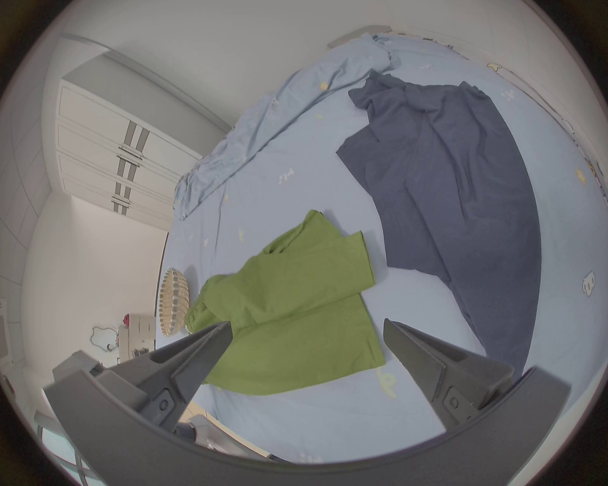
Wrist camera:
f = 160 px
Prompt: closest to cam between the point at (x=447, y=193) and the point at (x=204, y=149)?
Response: point at (x=447, y=193)

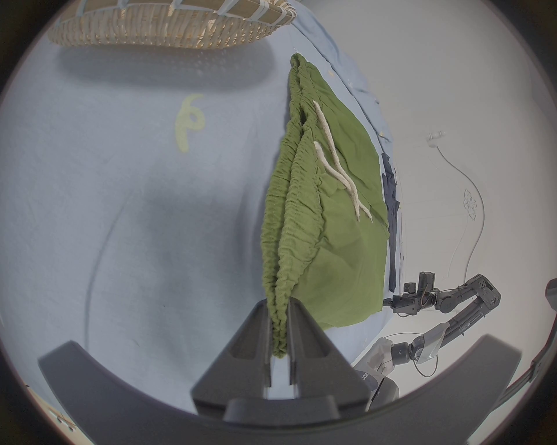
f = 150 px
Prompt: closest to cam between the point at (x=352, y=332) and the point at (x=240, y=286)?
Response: point at (x=240, y=286)

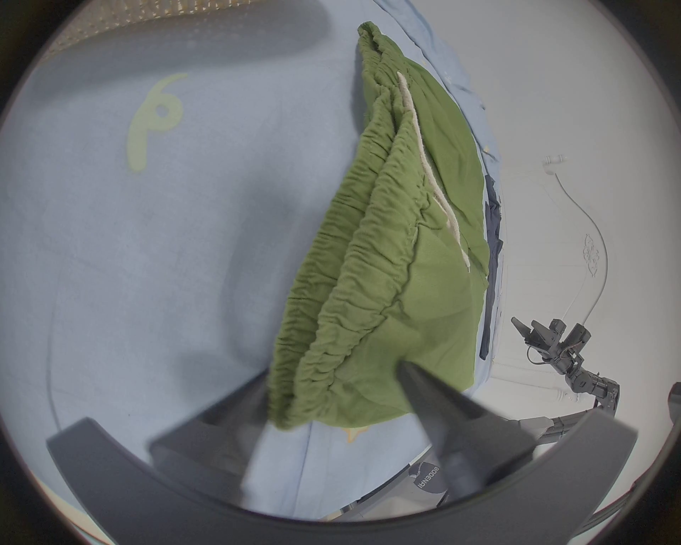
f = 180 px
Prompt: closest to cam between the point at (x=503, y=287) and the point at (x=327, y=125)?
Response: point at (x=327, y=125)

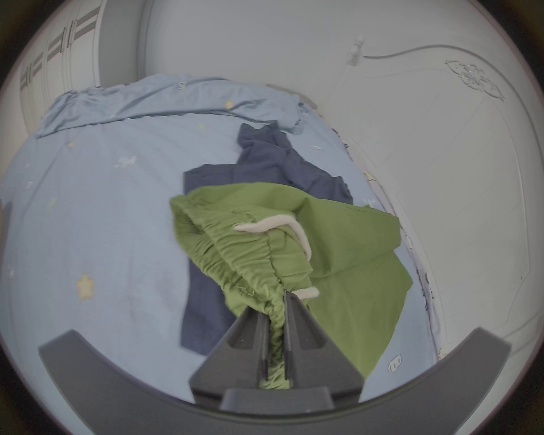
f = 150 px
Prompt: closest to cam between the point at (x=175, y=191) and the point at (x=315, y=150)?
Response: point at (x=175, y=191)

